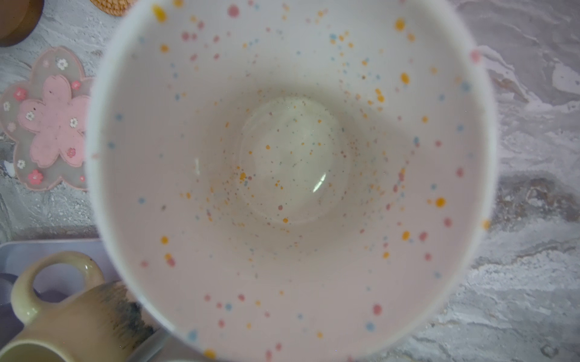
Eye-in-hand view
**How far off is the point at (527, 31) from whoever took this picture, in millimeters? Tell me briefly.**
The point at (527, 31) has a depth from the camera of 187 mm.

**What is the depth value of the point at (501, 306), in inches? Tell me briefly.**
In camera coordinates, the point at (501, 306) has a depth of 8 in.

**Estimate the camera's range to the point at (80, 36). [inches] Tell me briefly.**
In camera coordinates, the point at (80, 36) has a depth of 9 in.

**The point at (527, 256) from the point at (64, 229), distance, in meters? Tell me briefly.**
Straight-line distance, the point at (527, 256) to the point at (64, 229): 0.49 m.

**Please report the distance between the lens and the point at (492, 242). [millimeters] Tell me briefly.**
Seen from the camera, the point at (492, 242) lies at a depth of 194 mm.

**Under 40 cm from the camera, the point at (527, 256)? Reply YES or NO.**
YES

